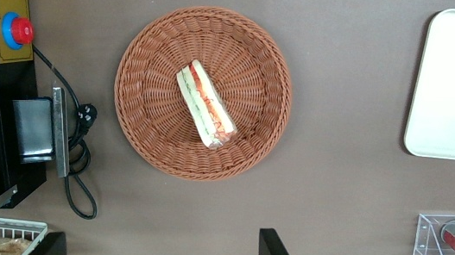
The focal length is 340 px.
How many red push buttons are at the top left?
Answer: There is one red push button at the top left.
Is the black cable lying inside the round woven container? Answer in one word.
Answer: No
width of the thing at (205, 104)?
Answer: about 5.3 cm
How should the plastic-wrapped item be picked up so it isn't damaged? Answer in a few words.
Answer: Gently, without squeezing it.
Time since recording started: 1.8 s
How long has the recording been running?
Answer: The recording has been running for 1.8 s.
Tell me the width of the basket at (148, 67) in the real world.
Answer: about 29.5 cm
